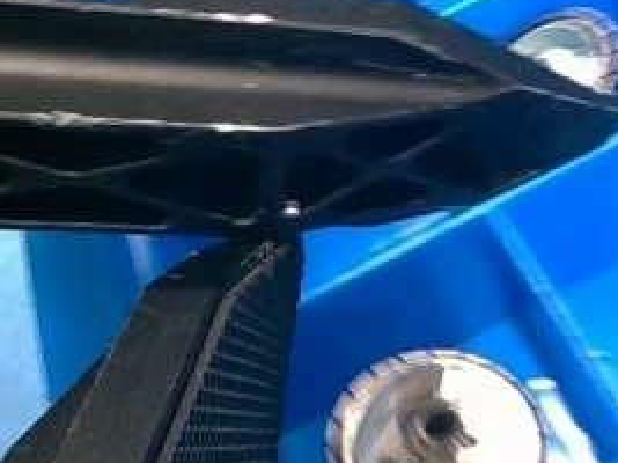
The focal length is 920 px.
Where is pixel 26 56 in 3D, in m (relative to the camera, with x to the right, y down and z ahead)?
(-0.026, -0.017, 0.089)

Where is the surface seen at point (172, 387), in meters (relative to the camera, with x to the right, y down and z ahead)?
(-0.010, 0.011, 0.072)

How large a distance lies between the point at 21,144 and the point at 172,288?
2.1 cm

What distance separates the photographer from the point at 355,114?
0.286ft

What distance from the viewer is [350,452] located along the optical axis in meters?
0.158

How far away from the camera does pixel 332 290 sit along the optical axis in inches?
6.17

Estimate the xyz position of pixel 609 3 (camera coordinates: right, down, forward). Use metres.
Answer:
(0.067, -0.051, 0.193)

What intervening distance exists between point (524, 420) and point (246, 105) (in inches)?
3.51

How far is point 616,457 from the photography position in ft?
0.457

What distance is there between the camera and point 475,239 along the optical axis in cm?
15.6

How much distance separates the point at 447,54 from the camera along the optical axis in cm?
8.9

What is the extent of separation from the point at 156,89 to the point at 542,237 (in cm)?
9.6

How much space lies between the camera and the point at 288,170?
0.298ft

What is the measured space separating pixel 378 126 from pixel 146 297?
1.04 inches

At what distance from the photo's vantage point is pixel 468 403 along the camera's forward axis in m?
0.157

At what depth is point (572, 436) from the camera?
0.509 ft

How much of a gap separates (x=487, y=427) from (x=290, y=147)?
0.084 m
